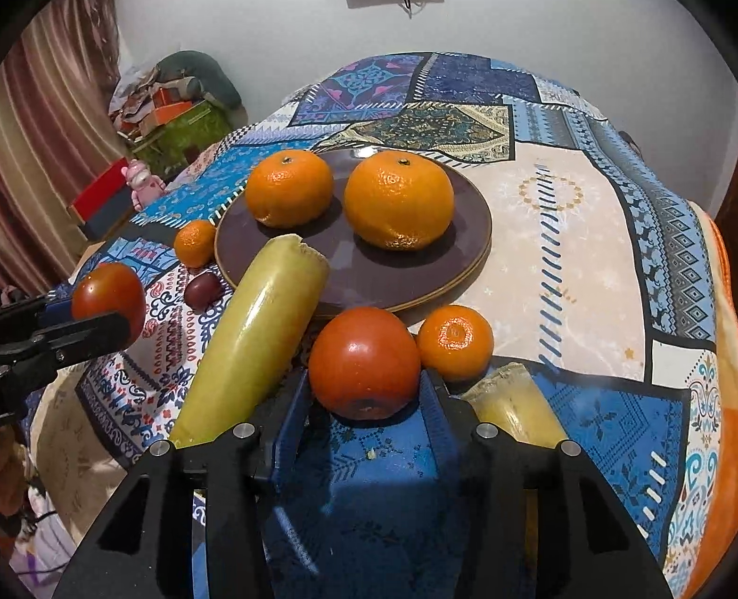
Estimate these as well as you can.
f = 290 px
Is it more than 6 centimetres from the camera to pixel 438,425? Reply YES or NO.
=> YES
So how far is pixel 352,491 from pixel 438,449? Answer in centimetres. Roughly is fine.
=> 5 centimetres
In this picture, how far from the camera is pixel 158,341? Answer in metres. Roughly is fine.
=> 0.15 metres
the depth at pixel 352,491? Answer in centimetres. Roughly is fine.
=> 10 centimetres
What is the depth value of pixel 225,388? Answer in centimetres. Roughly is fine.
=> 9 centimetres
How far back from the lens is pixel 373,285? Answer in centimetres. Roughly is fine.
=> 17 centimetres
